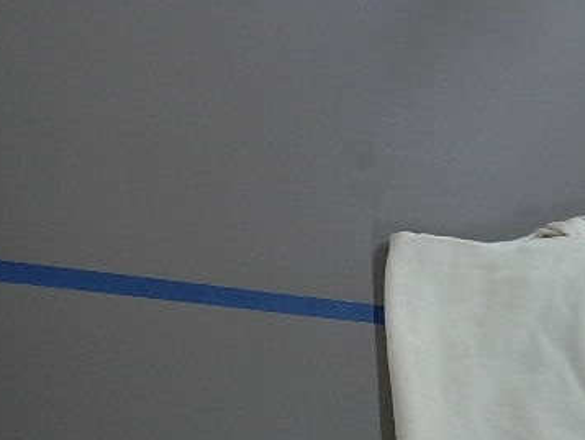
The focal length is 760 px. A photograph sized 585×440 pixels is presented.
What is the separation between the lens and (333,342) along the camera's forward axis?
0.39 m

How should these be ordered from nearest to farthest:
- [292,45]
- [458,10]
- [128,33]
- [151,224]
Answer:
[151,224]
[128,33]
[292,45]
[458,10]

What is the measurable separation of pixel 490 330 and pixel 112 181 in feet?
0.70

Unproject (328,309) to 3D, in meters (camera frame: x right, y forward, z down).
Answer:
(0.019, 0.391, 0.046)

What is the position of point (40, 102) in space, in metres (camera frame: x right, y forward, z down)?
(-0.125, 0.379, -0.058)

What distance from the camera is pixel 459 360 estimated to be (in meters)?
0.40

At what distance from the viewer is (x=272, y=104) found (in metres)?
0.42

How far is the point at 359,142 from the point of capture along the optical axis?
1.399 ft

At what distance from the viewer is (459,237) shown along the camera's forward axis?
1.403 ft

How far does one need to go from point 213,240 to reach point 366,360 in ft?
0.32

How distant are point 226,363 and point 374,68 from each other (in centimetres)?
19.3

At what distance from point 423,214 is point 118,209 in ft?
0.55

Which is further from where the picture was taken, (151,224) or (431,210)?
(431,210)

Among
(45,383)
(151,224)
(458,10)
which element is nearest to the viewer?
(45,383)

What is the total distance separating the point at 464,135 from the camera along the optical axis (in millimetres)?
449

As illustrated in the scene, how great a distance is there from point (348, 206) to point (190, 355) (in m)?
0.12

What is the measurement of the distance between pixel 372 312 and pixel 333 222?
0.170ft

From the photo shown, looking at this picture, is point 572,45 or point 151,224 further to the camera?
point 572,45

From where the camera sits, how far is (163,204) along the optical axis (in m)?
0.38

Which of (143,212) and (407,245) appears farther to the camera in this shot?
(407,245)

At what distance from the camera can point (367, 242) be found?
1.343 ft

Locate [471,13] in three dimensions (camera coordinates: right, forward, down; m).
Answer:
(0.112, 0.478, -0.129)

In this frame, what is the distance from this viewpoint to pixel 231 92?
0.41 m
